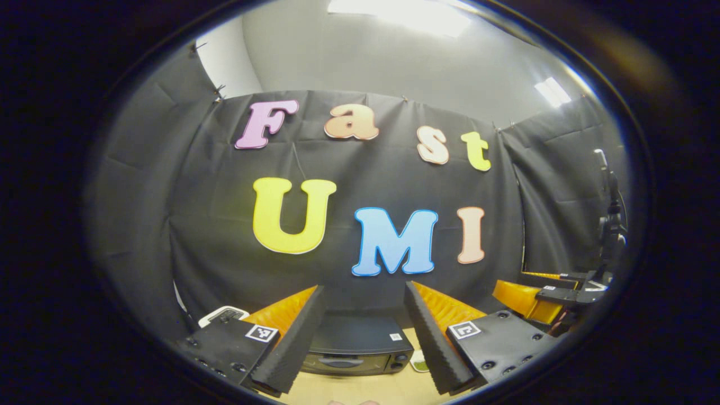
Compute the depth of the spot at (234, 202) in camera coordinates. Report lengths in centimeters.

About 65.0 centimeters.

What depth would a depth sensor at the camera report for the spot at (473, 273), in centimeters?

Estimated at 74.5 centimeters.

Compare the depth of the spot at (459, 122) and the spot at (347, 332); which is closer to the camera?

It's the spot at (347, 332).

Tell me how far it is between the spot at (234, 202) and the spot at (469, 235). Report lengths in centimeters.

Roughly 111.2 centimeters.

